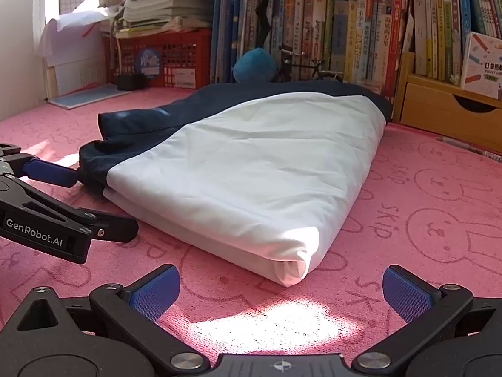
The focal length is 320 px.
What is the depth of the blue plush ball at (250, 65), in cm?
57.3
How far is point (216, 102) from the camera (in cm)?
34.9
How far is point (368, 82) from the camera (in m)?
0.512
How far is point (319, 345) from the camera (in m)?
0.153
